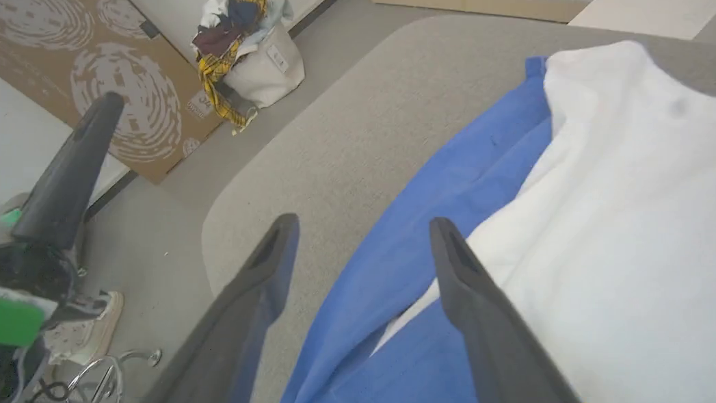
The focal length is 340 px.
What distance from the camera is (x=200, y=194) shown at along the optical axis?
1.522 metres

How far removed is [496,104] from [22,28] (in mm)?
1782

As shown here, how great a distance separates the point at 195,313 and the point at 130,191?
134.8 cm

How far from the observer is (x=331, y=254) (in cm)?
31.4

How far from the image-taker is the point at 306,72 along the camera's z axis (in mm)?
1679

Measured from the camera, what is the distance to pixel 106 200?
199.8 centimetres

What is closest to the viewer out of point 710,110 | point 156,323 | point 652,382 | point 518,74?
point 652,382

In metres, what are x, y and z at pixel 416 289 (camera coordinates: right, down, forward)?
(0.039, 0.058, 0.225)

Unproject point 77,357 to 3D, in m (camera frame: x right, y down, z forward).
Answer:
(-0.917, 0.512, 1.061)

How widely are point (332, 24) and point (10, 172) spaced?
181.9 cm

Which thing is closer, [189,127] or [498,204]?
[498,204]

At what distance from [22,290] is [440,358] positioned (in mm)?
206

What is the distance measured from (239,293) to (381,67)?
45.7 centimetres

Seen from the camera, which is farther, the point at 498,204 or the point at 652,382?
the point at 498,204

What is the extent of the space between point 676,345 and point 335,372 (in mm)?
192

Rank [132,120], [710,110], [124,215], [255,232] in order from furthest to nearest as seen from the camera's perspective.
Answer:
[124,215]
[132,120]
[255,232]
[710,110]

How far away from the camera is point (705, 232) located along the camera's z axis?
7.13 inches

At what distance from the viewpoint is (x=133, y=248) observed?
156.0cm

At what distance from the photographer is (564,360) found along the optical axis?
18.0 centimetres

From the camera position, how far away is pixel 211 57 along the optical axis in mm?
1456

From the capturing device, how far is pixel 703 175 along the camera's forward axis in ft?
0.649

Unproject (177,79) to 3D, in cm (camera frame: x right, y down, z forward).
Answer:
(-86.7, -58.6, 157.3)

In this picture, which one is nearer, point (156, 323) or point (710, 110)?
point (710, 110)
